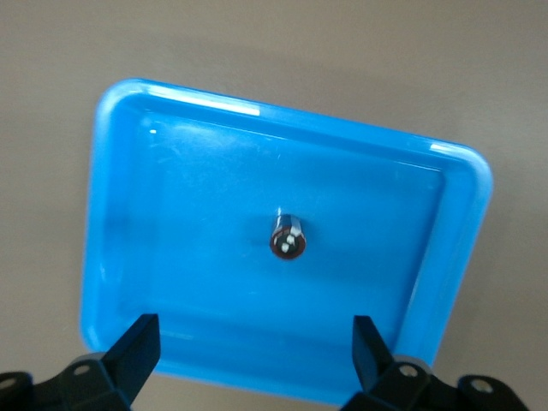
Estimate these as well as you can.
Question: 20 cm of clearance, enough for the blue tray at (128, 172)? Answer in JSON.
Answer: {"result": false}

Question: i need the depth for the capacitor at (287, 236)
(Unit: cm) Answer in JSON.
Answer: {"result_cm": 27.1}

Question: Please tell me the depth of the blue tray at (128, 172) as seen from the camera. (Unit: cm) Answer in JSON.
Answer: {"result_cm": 29.6}

